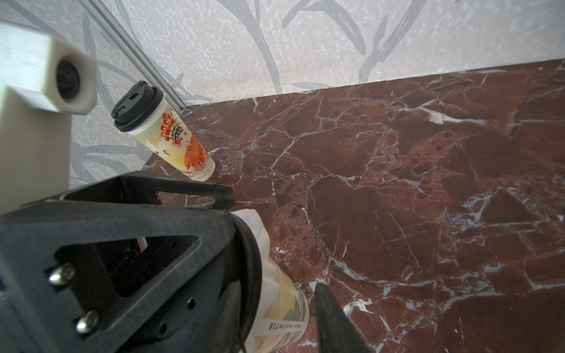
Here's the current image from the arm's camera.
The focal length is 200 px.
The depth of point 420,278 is twenty-one centimetres.
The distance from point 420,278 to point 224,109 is fifty-five centimetres.
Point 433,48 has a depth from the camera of thirty-five centimetres.
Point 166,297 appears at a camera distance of nine centimetres.
